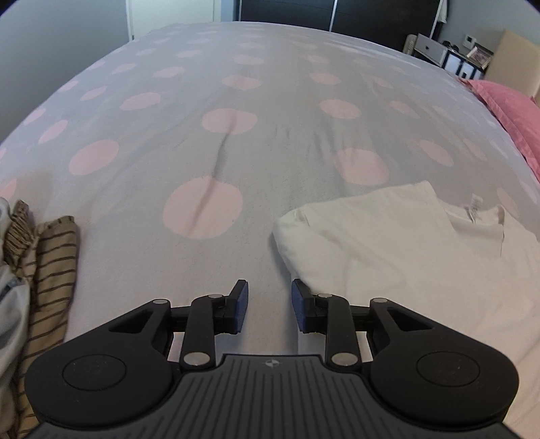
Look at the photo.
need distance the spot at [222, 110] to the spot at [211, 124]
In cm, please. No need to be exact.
4 cm

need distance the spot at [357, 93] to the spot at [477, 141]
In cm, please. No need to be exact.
33 cm

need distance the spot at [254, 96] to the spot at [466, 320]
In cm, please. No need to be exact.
40 cm

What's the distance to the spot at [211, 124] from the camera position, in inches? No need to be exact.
12 in

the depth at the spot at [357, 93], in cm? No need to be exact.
43 cm

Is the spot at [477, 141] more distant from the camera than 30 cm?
yes

